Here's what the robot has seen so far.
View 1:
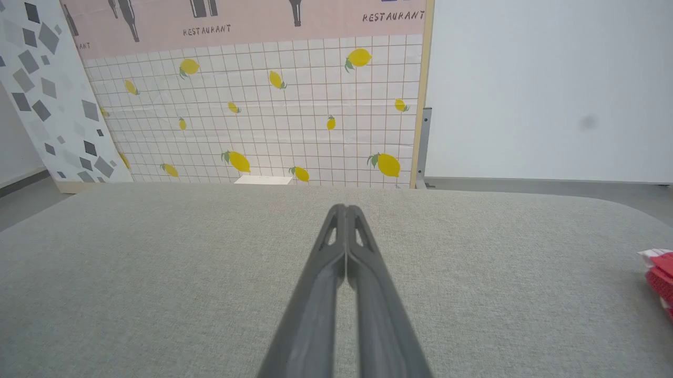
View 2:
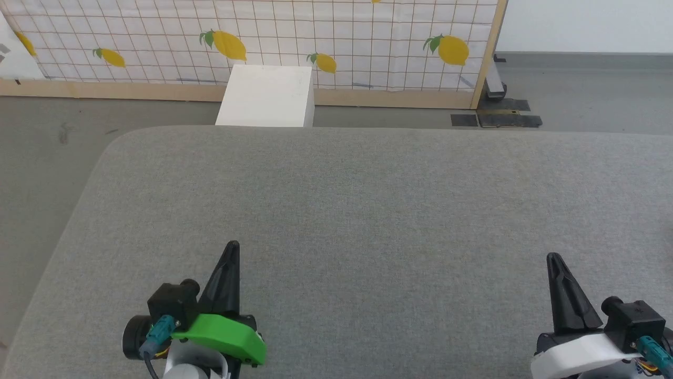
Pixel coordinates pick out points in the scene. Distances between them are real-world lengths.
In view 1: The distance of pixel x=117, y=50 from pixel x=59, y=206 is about 75 cm.
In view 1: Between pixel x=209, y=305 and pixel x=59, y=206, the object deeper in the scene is pixel x=59, y=206.
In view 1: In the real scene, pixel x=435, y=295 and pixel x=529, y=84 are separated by 98 cm, point to point.
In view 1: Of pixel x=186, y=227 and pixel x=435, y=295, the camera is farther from pixel x=186, y=227.
